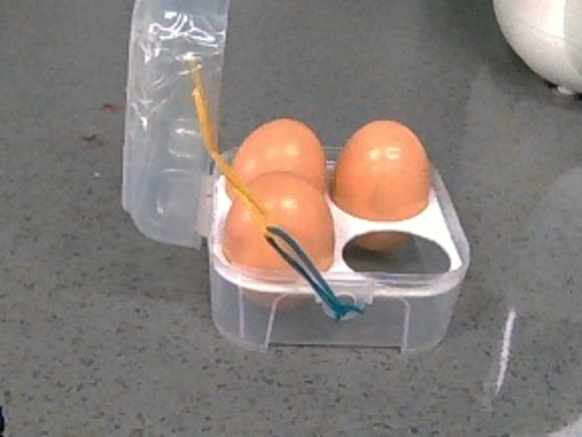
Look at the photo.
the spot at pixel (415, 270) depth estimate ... 31.1 centimetres
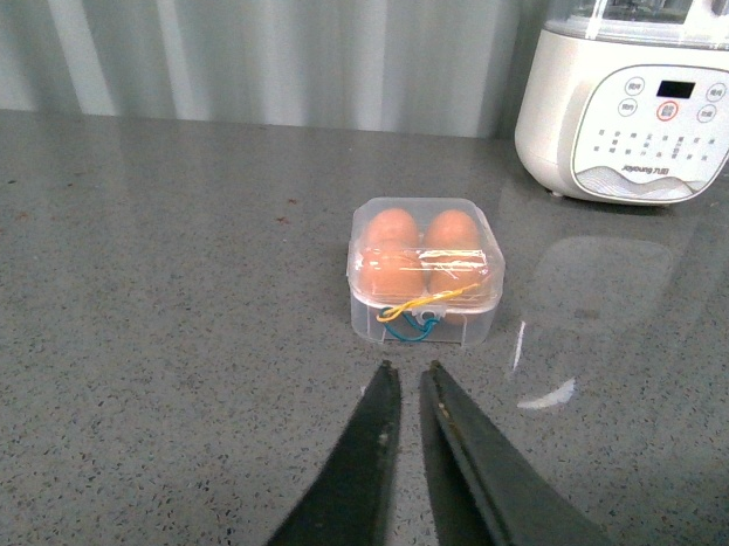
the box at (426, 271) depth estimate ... 28.9 centimetres
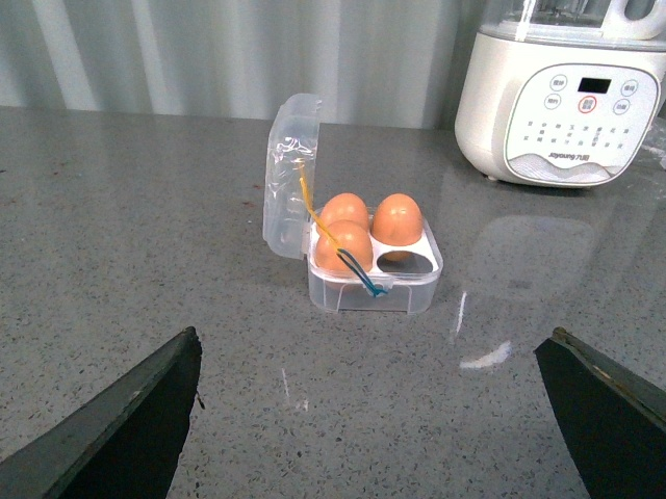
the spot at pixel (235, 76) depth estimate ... 69.8 centimetres
